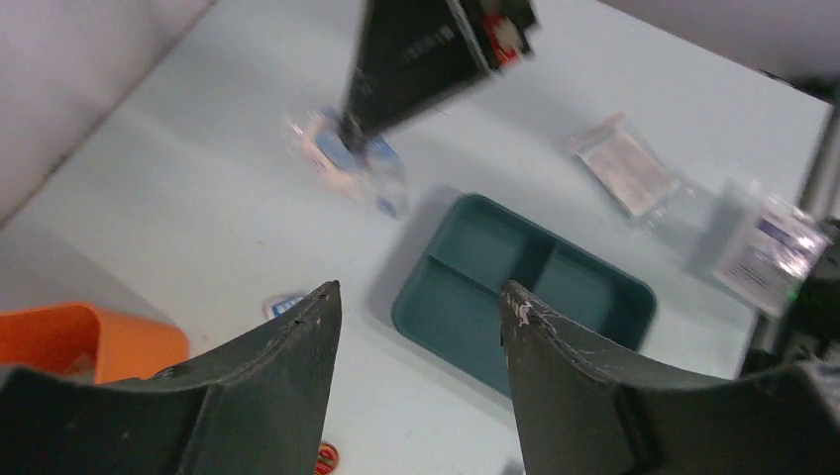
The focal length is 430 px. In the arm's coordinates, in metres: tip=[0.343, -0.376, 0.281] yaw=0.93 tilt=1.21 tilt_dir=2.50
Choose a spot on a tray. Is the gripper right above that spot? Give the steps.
Tray: pixel (488, 249)
Going straight down, the gripper lands at: (421, 352)
Gap right in the picture ≈ 0.068 m
Gap up in the picture ≈ 0.101 m
Picture right, in the arm's axes = (cos(yaw), sin(yaw)) = (cos(0.93), sin(0.93)) = (0.598, 0.802)
Picture up, in the arm's axes = (-sin(yaw), cos(yaw)) = (-0.802, 0.598)
Move = gap right · picture right + gap up · picture up = 0.068 · (0.598, 0.802) + 0.101 · (-0.802, 0.598) = (-0.040, 0.115) m
New position = tip + move = (0.343, -0.376) + (-0.040, 0.115) = (0.303, -0.261) m
Length of the move = √((-0.040)² + 0.115²) = 0.122 m
Lined up (within 0.02 m)? 0.122 ≥ 0.02, so no
